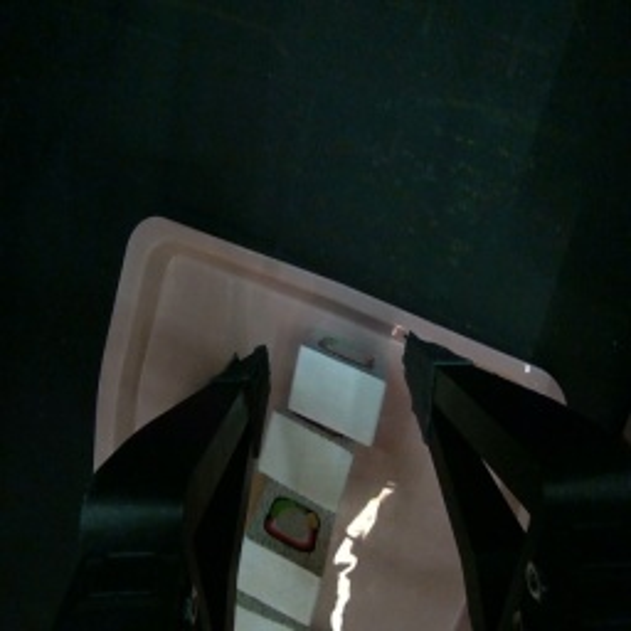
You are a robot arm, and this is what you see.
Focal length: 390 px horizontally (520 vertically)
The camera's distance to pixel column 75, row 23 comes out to 230 mm.
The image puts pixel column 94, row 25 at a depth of 228 mm.
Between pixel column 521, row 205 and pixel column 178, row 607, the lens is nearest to pixel column 178, row 607.
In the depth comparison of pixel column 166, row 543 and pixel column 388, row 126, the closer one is pixel column 166, row 543.
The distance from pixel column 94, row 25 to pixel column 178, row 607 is 256 mm.
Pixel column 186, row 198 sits 225 mm from the camera.
